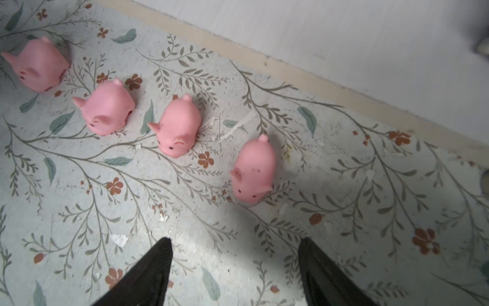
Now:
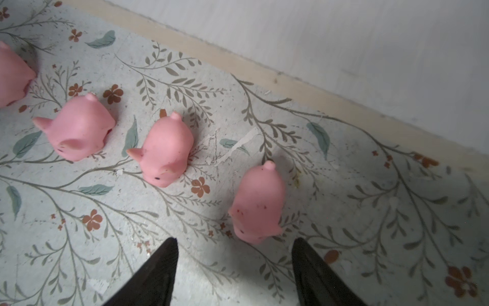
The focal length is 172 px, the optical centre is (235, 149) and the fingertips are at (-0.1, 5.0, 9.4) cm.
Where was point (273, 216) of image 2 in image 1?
[265, 178]
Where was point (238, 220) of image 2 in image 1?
[236, 181]
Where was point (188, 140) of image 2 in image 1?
[197, 118]
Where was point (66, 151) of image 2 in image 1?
[96, 126]
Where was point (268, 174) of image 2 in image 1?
[262, 145]
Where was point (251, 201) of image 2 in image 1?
[247, 165]
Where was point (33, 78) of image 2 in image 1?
[67, 68]
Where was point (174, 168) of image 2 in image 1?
[185, 139]
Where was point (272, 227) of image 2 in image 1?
[264, 186]
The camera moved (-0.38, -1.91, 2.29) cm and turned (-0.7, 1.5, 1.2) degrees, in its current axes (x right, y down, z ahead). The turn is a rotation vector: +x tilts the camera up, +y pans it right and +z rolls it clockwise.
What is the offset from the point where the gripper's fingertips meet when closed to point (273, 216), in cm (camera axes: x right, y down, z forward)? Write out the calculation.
Match in image 1: (265, 178)
Lens distortion: small
Without the rotation = (265, 178) rotated by (0.7, -1.5, -1.2) degrees = (261, 175)
Parallax in y = 175 - 216 = -41 px
Pixels from centre = 175 - 149 = 26 px
Depth = (focal length × move down - pixels from centre × move ahead) / parallax = (172 × (-1.91) - 26 × 2.29) / (-41) = (-328.52 - 59.54) / (-41) = -388.06 / (-41) = 9.5 cm
Right of the camera ≈ 2.1 cm
Down from the camera ≈ 3.5 cm
Offset = (right, down, depth) - fingertips = (2.1, 3.5, 9.5) - (-0.1, 5.0, 9.4) = (2.2, -1.5, 0.1) cm
Between the fingers? maybe
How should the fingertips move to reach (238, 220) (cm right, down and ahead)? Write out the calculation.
Match in image 1: (236, 181)
Lens distortion: small
Without the rotation = (236, 181) rotated by (0.7, -1.5, -1.2) degrees = (232, 179)
Parallax in y = 179 - 220 = -41 px
Pixels from centre = 179 - 149 = 30 px
Depth = (focal length × move down - pixels from centre × move ahead) / parallax = (172 × (-1.91) - 30 × 2.29) / (-41) = (-328.52 - 68.7) / (-41) = -397.22 / (-41) = 9.7 cm
Right of the camera ≈ 0.1 cm
Down from the camera ≈ 3.8 cm
Offset = (right, down, depth) - fingertips = (0.1, 3.8, 9.7) - (-0.1, 5.0, 9.4) = (0.2, -1.2, 0.3) cm
Between the fingers? maybe
